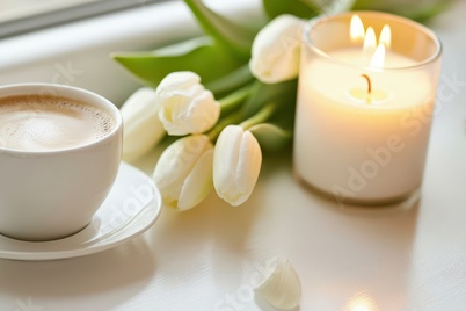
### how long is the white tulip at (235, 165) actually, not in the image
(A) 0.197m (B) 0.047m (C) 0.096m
B

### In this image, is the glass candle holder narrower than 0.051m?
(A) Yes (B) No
B

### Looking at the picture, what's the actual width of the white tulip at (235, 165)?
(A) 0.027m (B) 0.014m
A

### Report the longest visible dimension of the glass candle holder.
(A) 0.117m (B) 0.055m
A

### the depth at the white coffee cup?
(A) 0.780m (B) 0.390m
A

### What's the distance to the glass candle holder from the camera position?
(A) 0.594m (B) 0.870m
B

